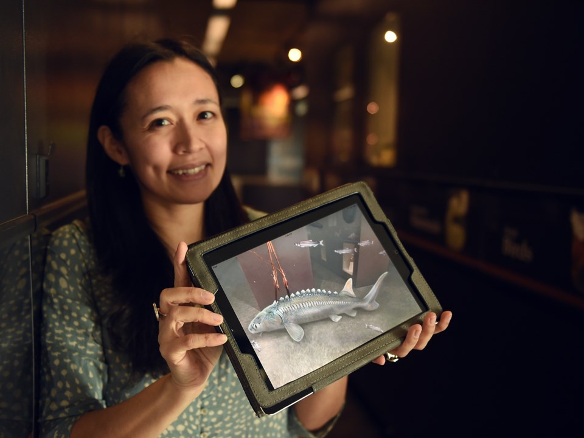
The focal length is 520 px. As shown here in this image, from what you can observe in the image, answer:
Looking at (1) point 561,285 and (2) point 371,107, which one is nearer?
(1) point 561,285

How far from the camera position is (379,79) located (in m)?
3.46

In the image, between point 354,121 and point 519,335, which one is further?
point 354,121

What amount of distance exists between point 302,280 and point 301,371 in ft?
0.45

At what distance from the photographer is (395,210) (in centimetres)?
293

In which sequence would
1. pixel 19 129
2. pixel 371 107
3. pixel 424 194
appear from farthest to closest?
pixel 371 107
pixel 424 194
pixel 19 129

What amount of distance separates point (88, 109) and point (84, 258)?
2.73 ft

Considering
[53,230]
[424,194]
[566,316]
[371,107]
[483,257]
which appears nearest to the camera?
[53,230]

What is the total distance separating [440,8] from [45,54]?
1.89 meters

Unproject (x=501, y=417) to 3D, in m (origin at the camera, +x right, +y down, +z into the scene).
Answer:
(0.72, 0.68, 1.77)

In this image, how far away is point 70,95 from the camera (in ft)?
4.54

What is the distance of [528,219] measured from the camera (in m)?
1.65

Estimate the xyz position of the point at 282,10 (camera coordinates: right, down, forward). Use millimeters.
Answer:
(-113, -2505, 6211)

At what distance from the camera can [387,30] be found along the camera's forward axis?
318 cm

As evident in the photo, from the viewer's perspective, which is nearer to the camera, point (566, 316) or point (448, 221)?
point (566, 316)

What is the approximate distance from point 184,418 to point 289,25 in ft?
22.2

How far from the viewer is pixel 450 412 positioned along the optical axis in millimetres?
2125

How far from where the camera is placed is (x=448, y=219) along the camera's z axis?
2.25 metres

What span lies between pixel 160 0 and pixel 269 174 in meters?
8.99

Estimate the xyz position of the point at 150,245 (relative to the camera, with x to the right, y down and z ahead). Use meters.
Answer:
(-0.31, 0.06, 1.14)

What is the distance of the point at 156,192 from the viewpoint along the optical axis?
109cm

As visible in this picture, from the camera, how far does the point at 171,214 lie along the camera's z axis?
1.18 m

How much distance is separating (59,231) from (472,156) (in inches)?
61.8
